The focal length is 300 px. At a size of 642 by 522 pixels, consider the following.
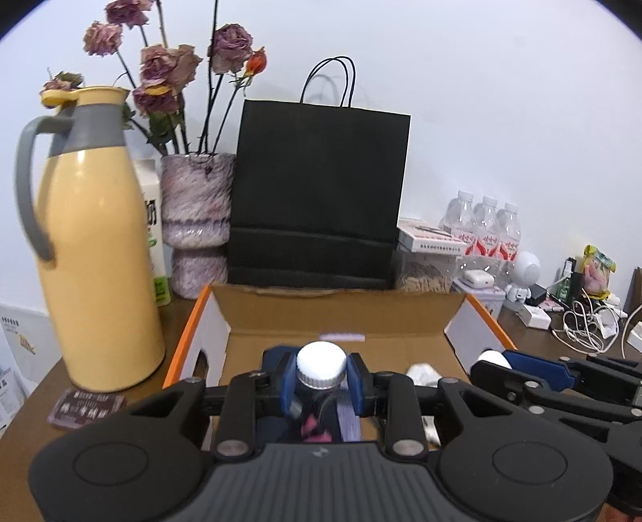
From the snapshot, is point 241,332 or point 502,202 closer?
point 241,332

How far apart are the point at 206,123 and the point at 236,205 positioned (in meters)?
0.135

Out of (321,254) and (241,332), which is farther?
(321,254)

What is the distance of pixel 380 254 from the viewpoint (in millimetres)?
456

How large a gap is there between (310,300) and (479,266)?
1.290ft

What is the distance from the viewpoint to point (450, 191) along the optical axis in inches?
21.01

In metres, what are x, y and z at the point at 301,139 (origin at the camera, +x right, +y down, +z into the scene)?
(-0.029, -0.218, 0.394)

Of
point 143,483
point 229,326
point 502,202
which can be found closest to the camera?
point 143,483

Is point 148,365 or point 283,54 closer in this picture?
point 148,365

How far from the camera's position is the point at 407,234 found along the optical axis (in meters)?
0.422

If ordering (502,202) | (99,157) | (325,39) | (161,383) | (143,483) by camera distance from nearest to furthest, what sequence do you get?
(143,483) < (99,157) < (161,383) < (325,39) < (502,202)

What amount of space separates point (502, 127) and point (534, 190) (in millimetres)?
167

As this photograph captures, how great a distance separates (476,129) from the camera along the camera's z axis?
47.6 centimetres

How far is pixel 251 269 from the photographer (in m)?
0.462

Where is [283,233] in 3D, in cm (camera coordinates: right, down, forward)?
(-5.7, -8.7, 44.4)

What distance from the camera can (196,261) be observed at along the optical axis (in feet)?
1.489

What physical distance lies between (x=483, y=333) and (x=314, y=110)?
14.94 inches

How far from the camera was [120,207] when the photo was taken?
0.224 m

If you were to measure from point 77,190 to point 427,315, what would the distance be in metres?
0.415

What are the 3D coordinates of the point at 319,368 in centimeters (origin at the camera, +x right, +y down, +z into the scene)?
(-0.1, 3.7, 13.8)

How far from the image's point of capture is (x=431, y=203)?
0.544m

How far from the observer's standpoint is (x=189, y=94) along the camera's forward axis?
42.2cm

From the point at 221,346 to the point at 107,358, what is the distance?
0.131m
